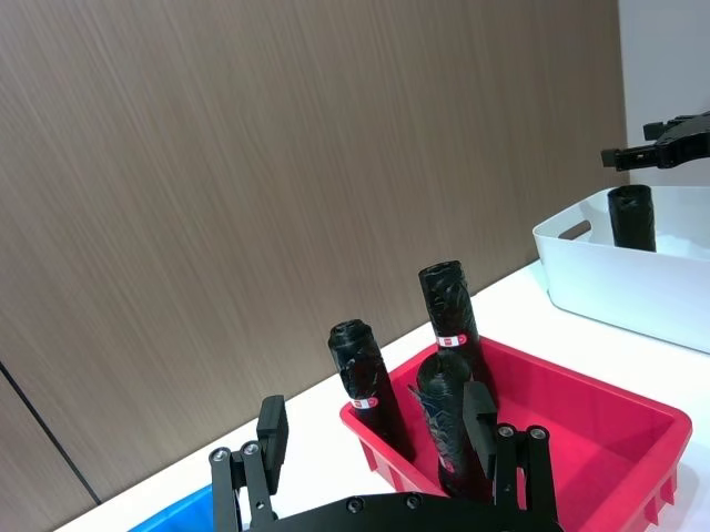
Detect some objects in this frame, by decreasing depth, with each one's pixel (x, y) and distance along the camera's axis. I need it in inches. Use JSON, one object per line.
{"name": "black plastic bag roll", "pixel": [630, 206], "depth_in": 19.2}
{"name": "white plastic bin", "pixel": [663, 294], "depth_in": 17.8}
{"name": "black plastic bag roll", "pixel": [444, 285], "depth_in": 17.0}
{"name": "black plastic bag roll", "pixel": [356, 355], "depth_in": 15.1}
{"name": "red plastic bin", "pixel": [616, 452], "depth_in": 14.4}
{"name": "black plastic bag roll", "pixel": [442, 378], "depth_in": 11.2}

